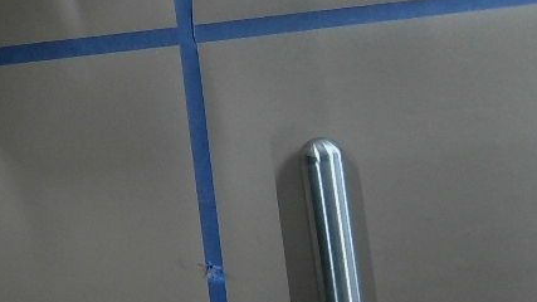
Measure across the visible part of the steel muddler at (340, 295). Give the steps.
Actual size: about 2.0 cm
Endpoints: (324, 298), (361, 293)
Size in the image = sqrt((361 - 324)^2 + (298 - 293)^2) = 37 px
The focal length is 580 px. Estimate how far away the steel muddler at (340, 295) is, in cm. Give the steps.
Depth = focal length * actual size / size in the image = 580 * 2.0 / 37 = 31.4 cm
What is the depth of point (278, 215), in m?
0.329
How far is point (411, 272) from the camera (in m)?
0.336
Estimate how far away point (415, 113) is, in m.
0.329
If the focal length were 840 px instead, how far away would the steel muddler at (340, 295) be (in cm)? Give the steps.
Depth = focal length * actual size / size in the image = 840 * 2.0 / 37 = 45.4 cm
